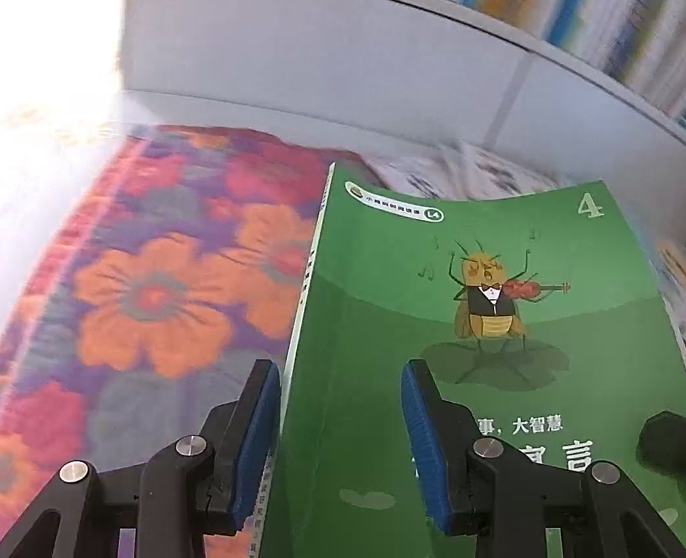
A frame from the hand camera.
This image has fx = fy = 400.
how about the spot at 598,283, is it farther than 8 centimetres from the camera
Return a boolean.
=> true
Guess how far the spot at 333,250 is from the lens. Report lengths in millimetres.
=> 167 millimetres
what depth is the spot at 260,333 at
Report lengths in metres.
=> 0.24 metres
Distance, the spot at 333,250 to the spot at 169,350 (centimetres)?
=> 12 centimetres
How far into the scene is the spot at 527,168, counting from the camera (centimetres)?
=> 51 centimetres
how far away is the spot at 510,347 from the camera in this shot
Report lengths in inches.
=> 6 inches
